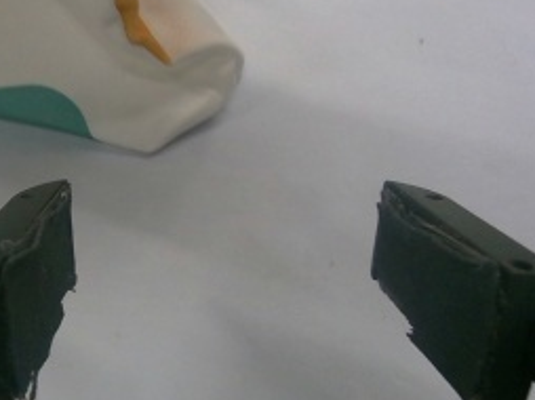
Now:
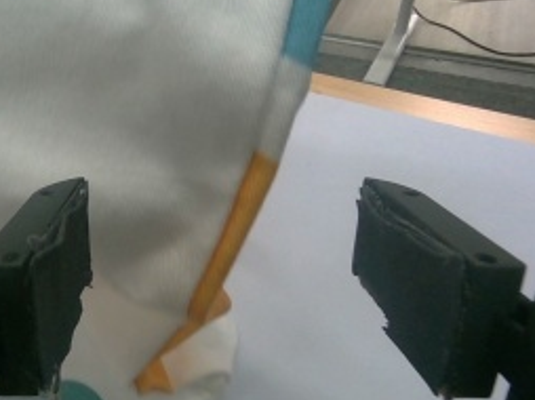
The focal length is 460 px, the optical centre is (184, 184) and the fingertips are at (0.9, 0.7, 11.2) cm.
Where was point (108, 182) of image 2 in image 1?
out of view
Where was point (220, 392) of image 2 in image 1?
[226, 97]
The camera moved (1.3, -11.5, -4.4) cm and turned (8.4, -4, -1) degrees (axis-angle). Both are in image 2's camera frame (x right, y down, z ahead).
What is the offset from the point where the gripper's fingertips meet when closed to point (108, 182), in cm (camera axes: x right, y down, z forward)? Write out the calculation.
Match in image 1: out of view, so can't triangulate
Depth by eye: about 14.3 cm
Right of the camera = (x - centre x) * depth / focal length = (108 - 184) * 14.3 / 460 = -2.4 cm
Down from the camera = (y - centre y) * depth / focal length = (182 - 184) * 14.3 / 460 = -0.1 cm
From the fingertips = (right, down, depth) - fingertips = (-2.4, -0.1, 14.3) - (0.9, 0.7, 11.2) = (-3.3, -0.8, 3.1) cm
Would the fingertips close on that exact spot? no
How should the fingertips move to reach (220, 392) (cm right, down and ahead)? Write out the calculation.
Match in image 1: (226, 97)
Lens distortion: small
Corrected for the turn = (226, 97) rotated by (-8.4, 4, 1) degrees = (259, 166)
Shift in y = 166 - 392 = -226 px
Pixels from centre = 166 - 184 = -18 px
Depth = (focal length * move down - pixels from centre * move ahead) / shift = (460 * (-11.5) - (-18) * (-4.4)) / (-226) = (-5290 - 79.2) / (-226) = -5369.2 / (-226) = 23.8 cm
Right of the camera = (x - centre x) * depth / focal length = (220 - 184) * 23.8 / 460 = 1.9 cm
Down from the camera = (y - centre y) * depth / focal length = (392 - 184) * 23.8 / 460 = 10.8 cm
From the fingertips = (right, down, depth) - fingertips = (1.9, 10.8, 23.8) - (0.9, 0.7, 11.2) = (1.0, 10.1, 12.6) cm
Would the fingertips close on that exact spot? no
